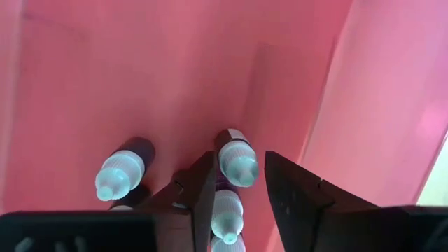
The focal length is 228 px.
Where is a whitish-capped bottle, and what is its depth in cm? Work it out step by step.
Position in the image: (236, 162)
Edge pixels: (219, 162), (255, 153)
Size in the image = √((255 − 219)² + (162 − 153)²) = 37 px
Real size ≈ 1.7 cm
Depth = focal length × real size / size in the image = 228 × 1.7 / 37 = 10.5 cm
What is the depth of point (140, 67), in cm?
12.4
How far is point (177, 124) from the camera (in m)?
0.133
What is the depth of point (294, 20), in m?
0.127
